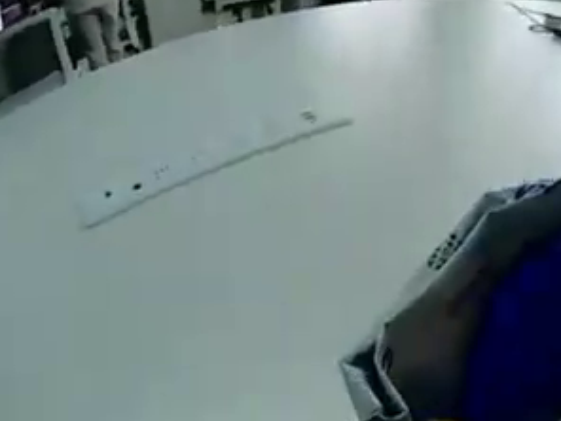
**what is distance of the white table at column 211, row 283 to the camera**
271 mm

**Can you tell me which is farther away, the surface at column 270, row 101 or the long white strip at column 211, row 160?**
The surface at column 270, row 101

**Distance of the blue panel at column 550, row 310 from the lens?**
114 mm

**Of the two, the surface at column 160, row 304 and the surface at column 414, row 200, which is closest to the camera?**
The surface at column 160, row 304

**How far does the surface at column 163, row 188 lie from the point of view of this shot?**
373 mm

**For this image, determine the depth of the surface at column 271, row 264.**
275 mm

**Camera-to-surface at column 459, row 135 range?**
377 mm

